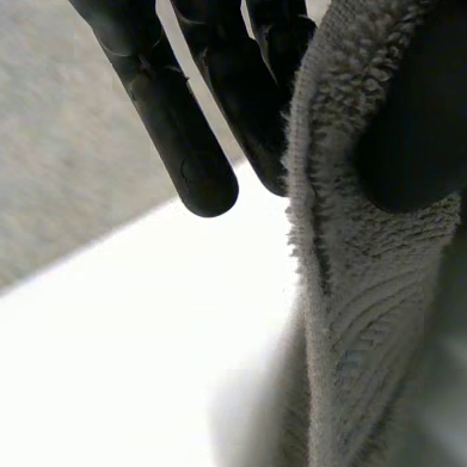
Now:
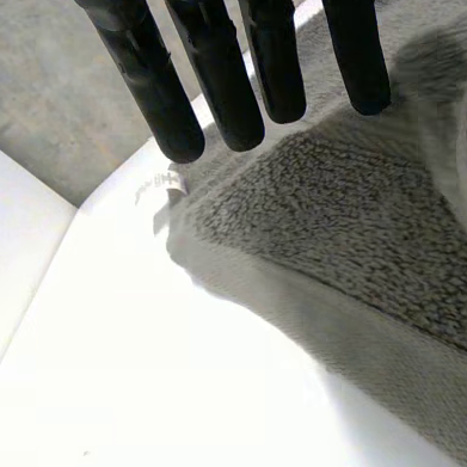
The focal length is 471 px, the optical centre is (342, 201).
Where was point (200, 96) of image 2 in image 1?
[25, 283]
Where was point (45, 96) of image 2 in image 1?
out of view
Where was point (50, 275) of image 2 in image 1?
out of view
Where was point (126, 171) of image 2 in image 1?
out of view
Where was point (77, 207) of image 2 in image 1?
out of view
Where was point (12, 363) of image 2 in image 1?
out of view
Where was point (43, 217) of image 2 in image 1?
out of view
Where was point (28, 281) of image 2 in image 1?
out of view
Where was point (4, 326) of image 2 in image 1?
out of view
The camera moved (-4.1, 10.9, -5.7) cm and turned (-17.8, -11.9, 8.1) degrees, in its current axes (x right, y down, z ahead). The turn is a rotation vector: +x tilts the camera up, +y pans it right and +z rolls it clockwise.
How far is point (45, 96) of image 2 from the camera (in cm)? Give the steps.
Match in image 1: out of view, so can't triangulate
Depth by eye ~ 63.6 cm
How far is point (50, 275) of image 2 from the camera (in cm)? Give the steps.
Match in image 1: out of view, so can't triangulate
Depth by eye ~ 48.8 cm
